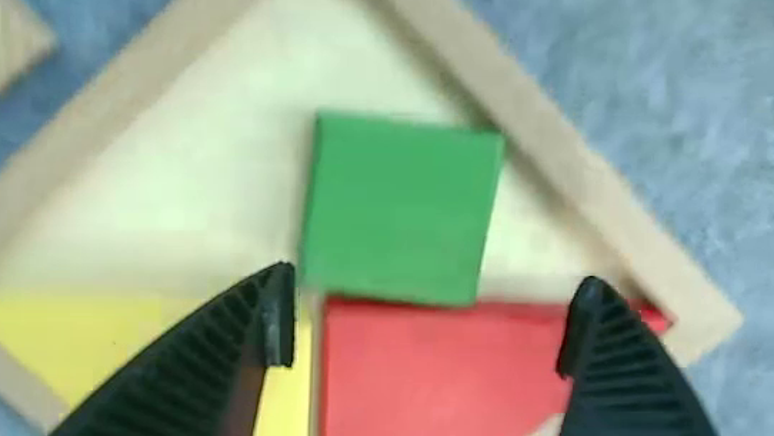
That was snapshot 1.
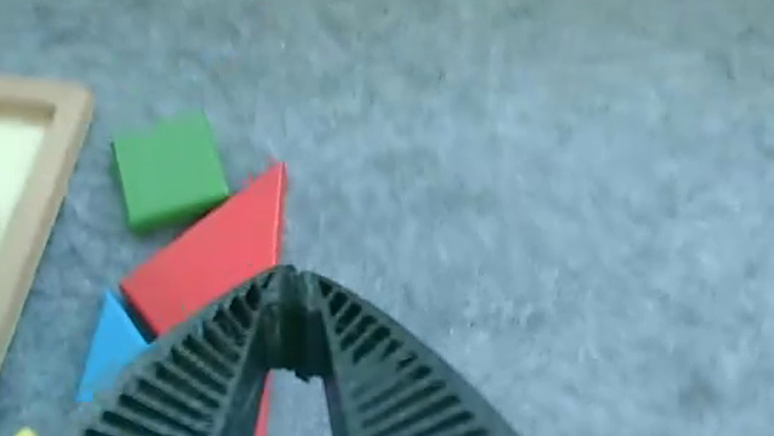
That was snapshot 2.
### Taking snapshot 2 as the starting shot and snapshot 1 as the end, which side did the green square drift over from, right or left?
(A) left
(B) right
A

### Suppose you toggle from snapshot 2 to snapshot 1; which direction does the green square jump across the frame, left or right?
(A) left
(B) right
B

